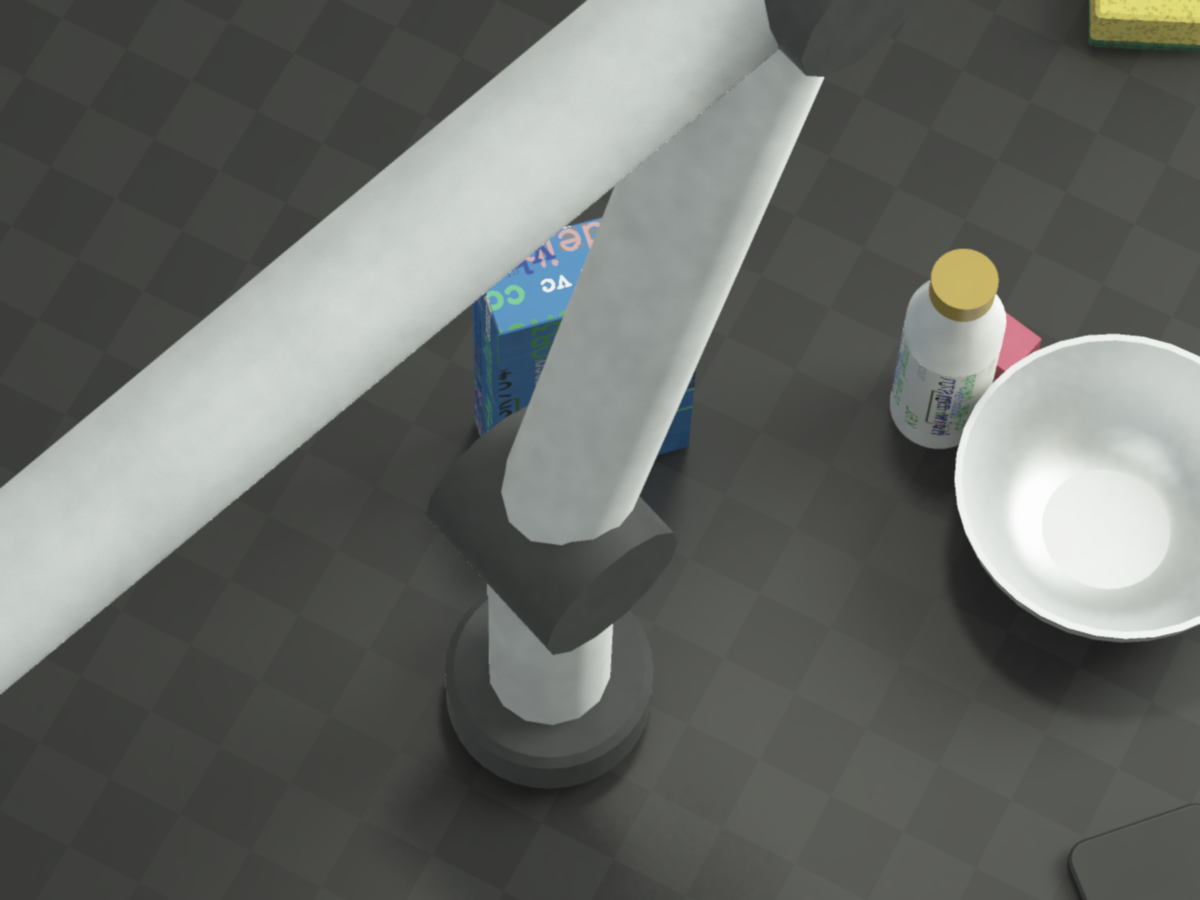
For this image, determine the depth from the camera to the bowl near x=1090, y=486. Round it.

roughly 7 feet

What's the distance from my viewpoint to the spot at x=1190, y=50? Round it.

roughly 7 feet

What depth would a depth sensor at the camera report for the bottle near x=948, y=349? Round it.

roughly 6 feet

